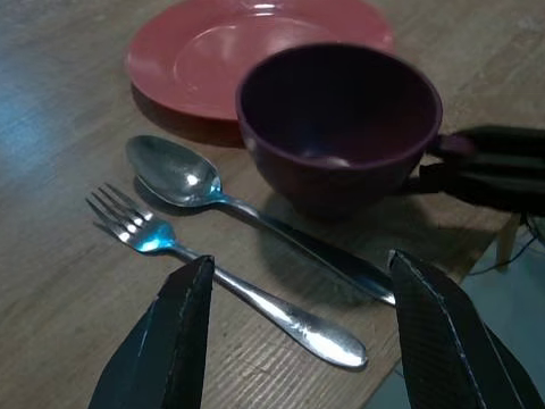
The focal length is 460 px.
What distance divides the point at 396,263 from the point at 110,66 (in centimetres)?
36.7

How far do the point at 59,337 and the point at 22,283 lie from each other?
45mm

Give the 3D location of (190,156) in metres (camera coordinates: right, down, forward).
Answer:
(-0.054, -0.032, 0.307)

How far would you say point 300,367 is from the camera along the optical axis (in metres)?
0.22

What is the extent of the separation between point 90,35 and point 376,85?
301mm

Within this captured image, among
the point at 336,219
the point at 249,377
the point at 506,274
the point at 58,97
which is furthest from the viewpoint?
the point at 506,274

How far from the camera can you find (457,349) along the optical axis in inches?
3.02

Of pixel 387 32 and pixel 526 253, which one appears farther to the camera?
pixel 526 253

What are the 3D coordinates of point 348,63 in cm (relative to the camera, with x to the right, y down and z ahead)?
(4.4, -8.3, 27.6)

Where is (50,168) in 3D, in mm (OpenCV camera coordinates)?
(-154, -25, 320)

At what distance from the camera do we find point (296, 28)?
1.398 feet

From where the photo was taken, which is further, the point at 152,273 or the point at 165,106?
the point at 165,106

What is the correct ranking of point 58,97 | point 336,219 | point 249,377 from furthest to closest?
1. point 58,97
2. point 336,219
3. point 249,377

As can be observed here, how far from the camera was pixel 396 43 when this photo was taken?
41.0cm

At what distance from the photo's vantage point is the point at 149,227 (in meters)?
0.28

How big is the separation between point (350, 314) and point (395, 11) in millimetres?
324

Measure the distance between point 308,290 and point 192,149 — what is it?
0.14 m

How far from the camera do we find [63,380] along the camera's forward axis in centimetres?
22.1

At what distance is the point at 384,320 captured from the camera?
0.24 m

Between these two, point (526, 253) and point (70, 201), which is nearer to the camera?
point (70, 201)

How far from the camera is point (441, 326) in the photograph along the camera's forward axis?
83 mm

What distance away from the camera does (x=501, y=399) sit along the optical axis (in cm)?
6.8

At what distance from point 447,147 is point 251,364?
0.15 meters
